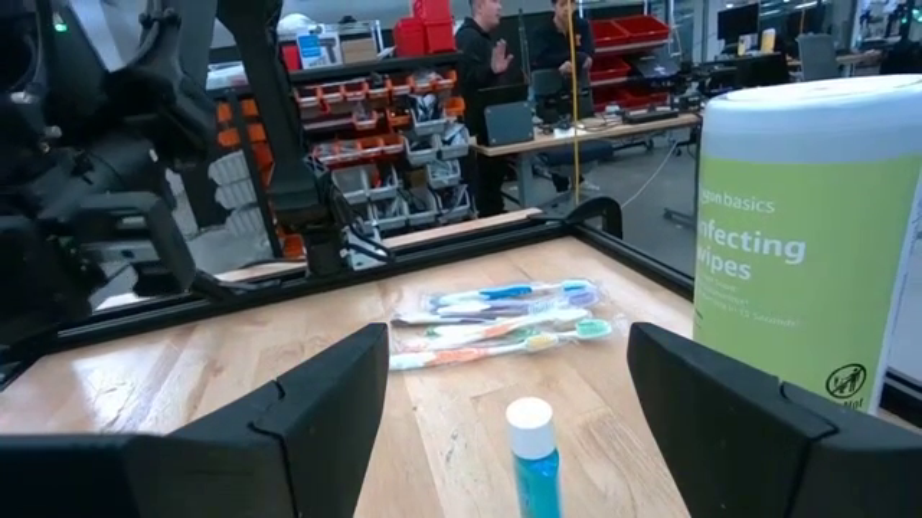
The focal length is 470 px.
* **the white cap @ (x=529, y=415) aperture needed:** 2 centimetres
* **closest to lens, the white cap @ (x=529, y=415) or the toothbrush @ (x=529, y=288):** The white cap
